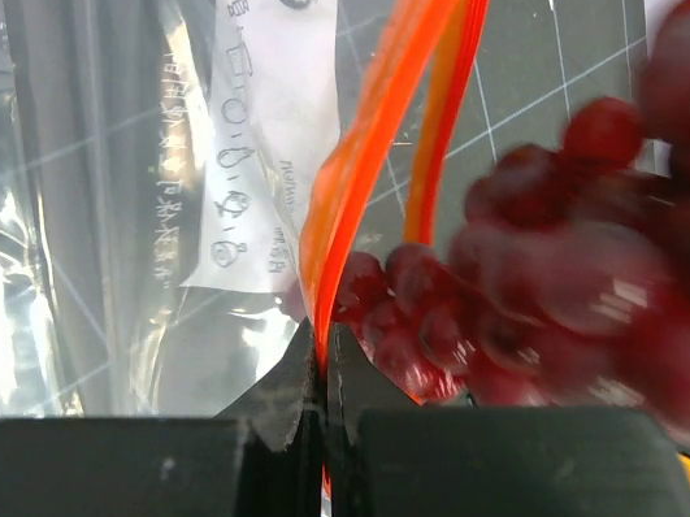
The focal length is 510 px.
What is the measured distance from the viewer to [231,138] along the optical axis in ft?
0.952

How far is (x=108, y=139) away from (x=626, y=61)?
0.486 meters

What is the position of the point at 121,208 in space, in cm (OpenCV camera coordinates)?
(-11.7, -2.6, 26.3)

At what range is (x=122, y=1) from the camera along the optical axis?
24.7 centimetres

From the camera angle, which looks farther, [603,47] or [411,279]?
[603,47]

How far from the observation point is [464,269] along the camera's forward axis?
0.440 ft

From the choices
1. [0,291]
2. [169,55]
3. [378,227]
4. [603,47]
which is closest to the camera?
[0,291]

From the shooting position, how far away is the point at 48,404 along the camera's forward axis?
260 mm

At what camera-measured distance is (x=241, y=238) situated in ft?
0.988

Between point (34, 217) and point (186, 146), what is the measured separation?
8.3 cm

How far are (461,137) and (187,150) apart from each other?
0.213 m

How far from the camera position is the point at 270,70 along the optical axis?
29.7 centimetres

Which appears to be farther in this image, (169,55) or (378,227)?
(378,227)

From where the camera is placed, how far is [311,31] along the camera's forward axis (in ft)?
1.007

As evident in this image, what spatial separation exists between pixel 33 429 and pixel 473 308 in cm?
11.4

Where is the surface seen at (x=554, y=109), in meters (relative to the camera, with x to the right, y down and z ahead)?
(0.184, -0.131, 0.451)

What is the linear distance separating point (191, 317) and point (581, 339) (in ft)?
0.767

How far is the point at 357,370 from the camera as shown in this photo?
0.102 m

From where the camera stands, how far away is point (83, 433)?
34 mm

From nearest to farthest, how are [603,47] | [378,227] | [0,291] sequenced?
[0,291]
[378,227]
[603,47]

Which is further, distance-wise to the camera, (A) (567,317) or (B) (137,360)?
(B) (137,360)

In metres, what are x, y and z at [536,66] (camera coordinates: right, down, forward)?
(0.159, -0.160, 0.427)

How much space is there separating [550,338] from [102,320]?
0.233 metres
